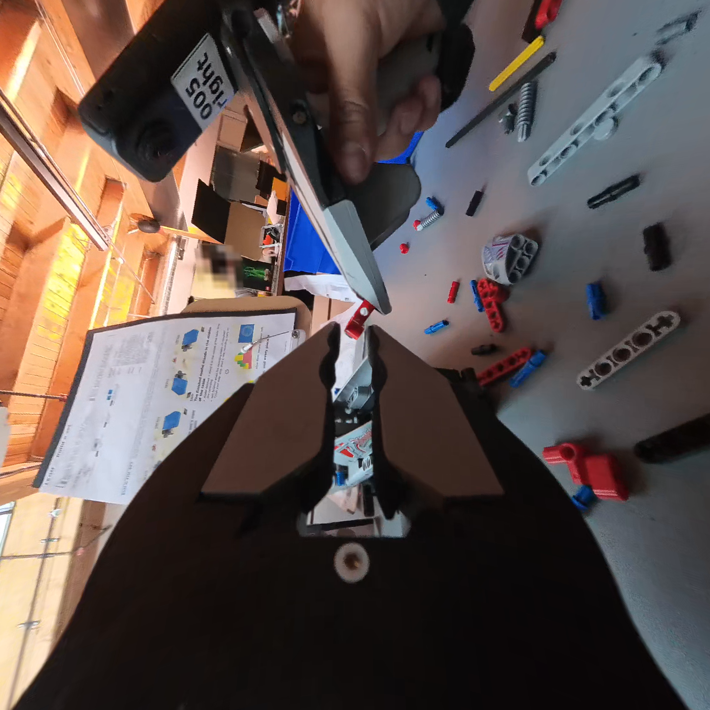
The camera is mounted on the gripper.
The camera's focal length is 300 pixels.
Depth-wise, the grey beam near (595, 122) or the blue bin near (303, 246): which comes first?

grey beam

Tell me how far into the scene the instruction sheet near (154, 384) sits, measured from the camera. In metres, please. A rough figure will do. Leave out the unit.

0.47

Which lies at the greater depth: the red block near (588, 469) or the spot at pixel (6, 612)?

spot at pixel (6, 612)

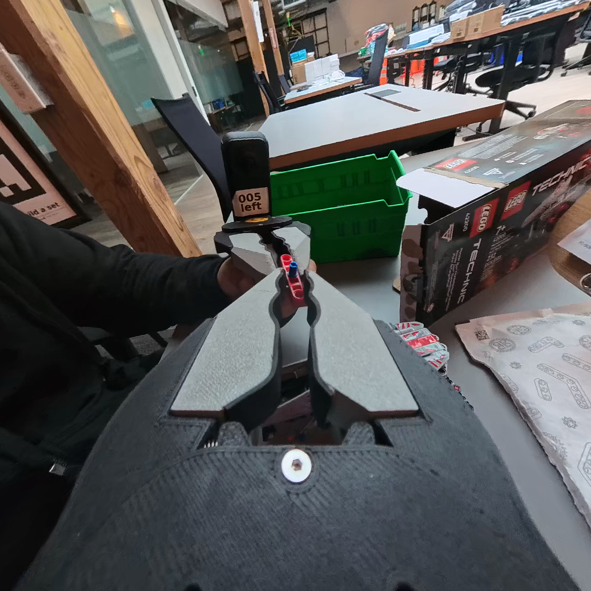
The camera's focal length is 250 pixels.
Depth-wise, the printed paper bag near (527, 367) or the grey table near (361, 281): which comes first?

printed paper bag

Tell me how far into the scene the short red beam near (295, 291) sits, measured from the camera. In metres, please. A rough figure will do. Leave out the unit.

0.14

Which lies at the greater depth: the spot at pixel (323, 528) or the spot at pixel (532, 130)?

spot at pixel (532, 130)

